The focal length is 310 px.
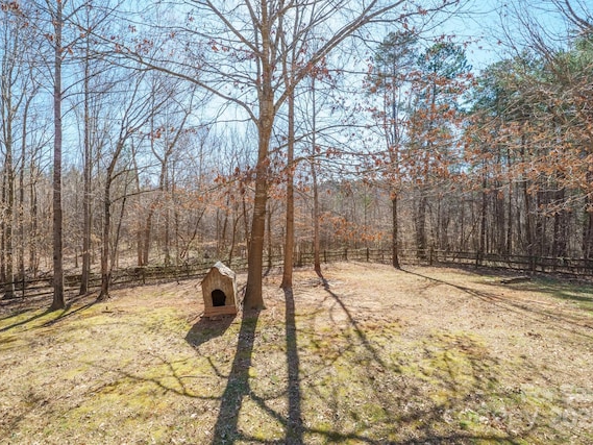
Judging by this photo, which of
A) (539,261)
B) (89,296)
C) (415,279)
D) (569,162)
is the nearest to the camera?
(569,162)

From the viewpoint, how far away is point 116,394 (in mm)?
4183

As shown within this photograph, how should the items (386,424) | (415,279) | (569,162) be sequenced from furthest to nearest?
(415,279) → (569,162) → (386,424)

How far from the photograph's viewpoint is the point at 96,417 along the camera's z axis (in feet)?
12.1

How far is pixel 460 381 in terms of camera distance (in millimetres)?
4406

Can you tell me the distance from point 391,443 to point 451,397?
1338 mm

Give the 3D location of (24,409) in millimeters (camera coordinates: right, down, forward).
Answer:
(-3509, 2407, 3947)

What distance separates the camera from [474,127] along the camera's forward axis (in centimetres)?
541

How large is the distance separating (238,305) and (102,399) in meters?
3.58

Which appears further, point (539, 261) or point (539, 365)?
point (539, 261)

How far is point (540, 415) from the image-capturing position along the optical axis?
368 centimetres

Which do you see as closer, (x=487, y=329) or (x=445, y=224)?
(x=487, y=329)

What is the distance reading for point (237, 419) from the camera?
362 centimetres

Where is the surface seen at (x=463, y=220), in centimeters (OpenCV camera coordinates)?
(1436, -18, 2652)

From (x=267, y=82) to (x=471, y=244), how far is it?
28743mm

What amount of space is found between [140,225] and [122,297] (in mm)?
10192

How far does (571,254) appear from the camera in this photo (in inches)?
871

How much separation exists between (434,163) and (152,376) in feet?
18.6

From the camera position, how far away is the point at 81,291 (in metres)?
11.3

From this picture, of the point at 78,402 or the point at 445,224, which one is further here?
the point at 445,224

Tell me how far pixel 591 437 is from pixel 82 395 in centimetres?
617

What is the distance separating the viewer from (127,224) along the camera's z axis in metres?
22.0

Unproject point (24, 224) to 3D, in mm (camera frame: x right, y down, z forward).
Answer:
(-11804, 91, 13278)
